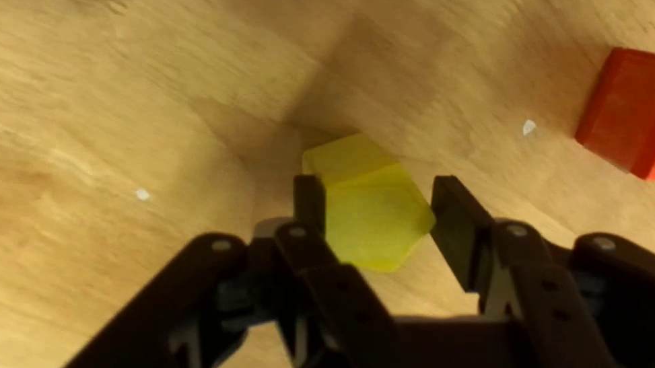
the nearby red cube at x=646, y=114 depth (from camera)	18 cm
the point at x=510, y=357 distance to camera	9 cm
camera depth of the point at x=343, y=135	19 cm
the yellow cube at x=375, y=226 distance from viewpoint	16 cm
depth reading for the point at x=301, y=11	17 cm
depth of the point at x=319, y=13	17 cm
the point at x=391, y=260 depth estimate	17 cm
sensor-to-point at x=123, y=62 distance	16 cm
